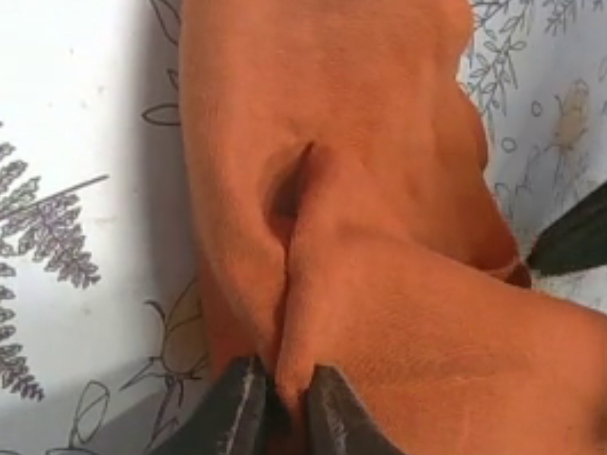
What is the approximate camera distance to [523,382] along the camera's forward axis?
16.3 cm

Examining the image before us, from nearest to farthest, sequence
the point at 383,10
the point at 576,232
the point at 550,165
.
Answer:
1. the point at 383,10
2. the point at 576,232
3. the point at 550,165

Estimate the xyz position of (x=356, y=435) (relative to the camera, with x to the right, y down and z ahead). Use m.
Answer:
(0.006, 0.025, 0.106)

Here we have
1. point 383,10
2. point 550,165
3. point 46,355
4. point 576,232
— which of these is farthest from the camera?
point 550,165

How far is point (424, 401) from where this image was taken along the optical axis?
155 mm

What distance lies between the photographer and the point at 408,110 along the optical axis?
167 mm

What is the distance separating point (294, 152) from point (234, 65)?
0.020m

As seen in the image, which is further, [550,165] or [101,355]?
[550,165]

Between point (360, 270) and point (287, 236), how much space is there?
1.3 centimetres

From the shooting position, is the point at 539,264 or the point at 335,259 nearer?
the point at 335,259

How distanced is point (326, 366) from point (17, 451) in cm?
4.8

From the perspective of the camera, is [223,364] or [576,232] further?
[576,232]

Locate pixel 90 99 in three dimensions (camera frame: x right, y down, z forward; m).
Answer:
(-0.031, -0.019, 0.133)

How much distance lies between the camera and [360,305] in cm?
14.4

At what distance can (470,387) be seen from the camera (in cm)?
15.8

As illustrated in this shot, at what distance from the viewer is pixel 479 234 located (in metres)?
0.188

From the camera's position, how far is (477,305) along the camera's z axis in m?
0.157

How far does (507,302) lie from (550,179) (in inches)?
3.72

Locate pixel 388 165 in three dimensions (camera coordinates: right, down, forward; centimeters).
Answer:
(1.5, -1.1, 16.5)

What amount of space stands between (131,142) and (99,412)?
0.043 meters

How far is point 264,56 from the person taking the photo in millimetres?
142

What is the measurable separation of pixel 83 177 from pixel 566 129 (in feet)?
0.516

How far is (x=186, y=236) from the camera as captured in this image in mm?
151
